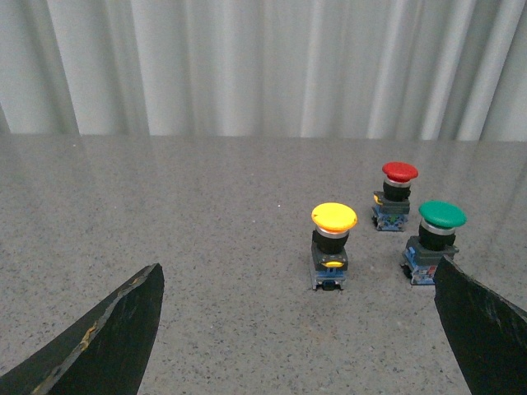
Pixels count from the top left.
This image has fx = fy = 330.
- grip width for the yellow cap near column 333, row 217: 3.8 centimeters
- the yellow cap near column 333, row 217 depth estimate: 27.7 centimeters
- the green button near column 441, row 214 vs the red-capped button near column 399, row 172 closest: the green button
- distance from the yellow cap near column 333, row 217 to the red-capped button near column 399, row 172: 12.7 centimeters
